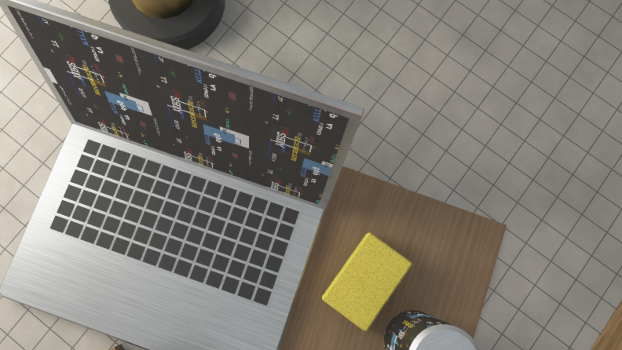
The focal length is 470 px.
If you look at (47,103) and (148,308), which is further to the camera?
(47,103)

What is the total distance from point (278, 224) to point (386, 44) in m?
0.262

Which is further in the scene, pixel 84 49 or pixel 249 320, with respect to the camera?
pixel 249 320

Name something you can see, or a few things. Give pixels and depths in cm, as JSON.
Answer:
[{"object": "laptop", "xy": [173, 193], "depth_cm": 53.9}, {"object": "can", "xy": [430, 346], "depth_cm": 41.3}, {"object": "sponge", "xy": [366, 281], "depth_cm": 51.6}]

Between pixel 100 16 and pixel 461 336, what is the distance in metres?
0.553

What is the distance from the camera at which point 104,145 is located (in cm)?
54.6

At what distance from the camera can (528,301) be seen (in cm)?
54.3

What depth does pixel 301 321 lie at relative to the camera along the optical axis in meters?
0.531

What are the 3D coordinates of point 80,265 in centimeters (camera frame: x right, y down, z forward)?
(-26.0, 10.2, 52.3)

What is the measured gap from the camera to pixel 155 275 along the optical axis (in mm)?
523

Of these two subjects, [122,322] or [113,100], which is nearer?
[113,100]

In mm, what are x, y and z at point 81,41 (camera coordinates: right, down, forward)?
(-197, -114, 399)

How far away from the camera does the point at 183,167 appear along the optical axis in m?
0.545

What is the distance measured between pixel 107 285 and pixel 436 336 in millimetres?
354

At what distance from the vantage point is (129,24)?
55.1 centimetres

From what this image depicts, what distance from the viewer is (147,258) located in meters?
0.525

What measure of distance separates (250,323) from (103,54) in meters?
0.313

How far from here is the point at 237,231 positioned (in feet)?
1.750
